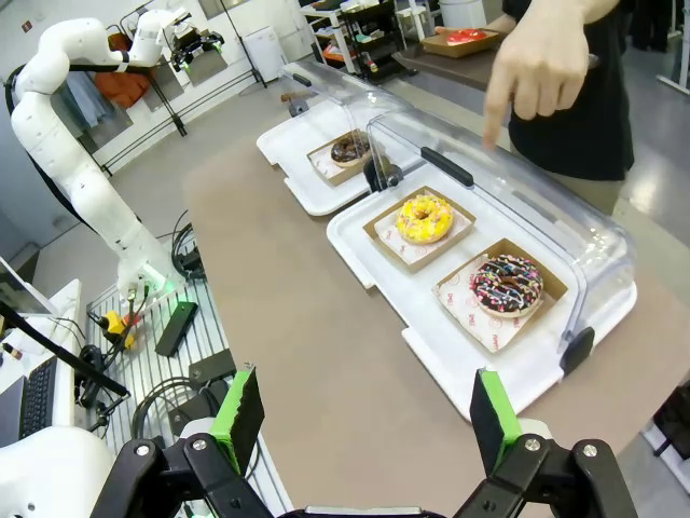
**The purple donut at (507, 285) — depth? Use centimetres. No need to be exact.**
49 cm

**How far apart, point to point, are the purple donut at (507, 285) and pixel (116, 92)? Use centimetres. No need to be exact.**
404 cm

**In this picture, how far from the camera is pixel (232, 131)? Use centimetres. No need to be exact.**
325 cm

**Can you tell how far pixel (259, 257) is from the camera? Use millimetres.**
745 mm

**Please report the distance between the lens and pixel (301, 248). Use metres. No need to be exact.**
0.72 m

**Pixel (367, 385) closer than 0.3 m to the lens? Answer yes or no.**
No

